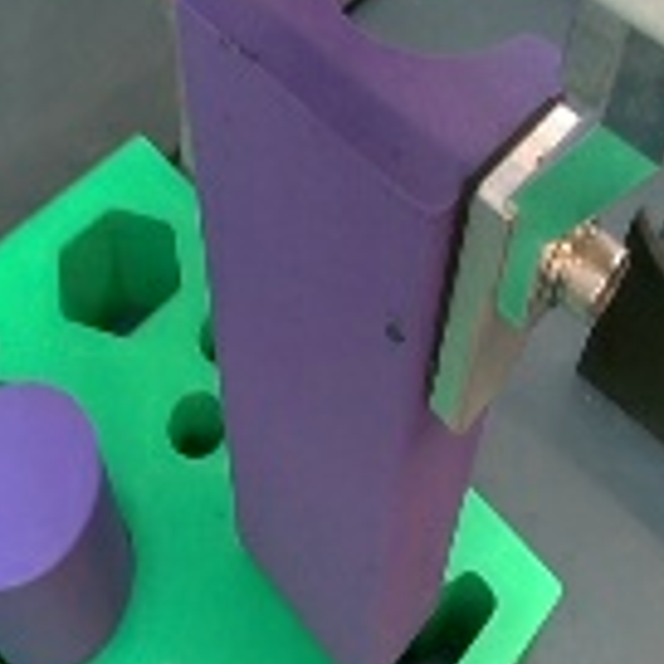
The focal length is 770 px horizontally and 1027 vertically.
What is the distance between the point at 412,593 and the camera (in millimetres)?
198

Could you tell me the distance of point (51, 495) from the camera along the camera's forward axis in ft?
0.67

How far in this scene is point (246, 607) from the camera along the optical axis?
0.795 feet

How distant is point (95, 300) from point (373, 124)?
25.1cm

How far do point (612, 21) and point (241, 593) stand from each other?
0.615ft

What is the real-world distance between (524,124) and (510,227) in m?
0.02

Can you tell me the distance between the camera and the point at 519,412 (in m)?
0.34

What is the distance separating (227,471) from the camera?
0.871ft

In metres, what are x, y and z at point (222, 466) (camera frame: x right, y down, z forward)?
(-0.039, 0.036, 0.266)

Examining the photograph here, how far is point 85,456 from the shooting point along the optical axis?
0.21m

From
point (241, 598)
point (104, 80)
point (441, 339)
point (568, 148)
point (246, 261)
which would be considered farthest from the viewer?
point (104, 80)

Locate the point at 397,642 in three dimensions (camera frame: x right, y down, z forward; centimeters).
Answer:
(1.8, 6.5, 21.1)

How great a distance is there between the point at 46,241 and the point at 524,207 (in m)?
0.25

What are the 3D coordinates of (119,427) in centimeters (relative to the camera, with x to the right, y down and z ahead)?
(-7.7, 2.6, 27.2)

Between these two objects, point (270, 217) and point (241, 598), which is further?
point (241, 598)

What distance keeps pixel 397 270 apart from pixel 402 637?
0.394 feet

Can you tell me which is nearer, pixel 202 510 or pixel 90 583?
pixel 90 583

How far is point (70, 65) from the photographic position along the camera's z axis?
0.37 metres

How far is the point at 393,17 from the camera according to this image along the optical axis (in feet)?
1.54

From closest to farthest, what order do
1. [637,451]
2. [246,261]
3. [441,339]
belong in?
1. [441,339]
2. [246,261]
3. [637,451]

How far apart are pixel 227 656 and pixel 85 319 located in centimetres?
15.2

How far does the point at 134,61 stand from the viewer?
38.8 centimetres
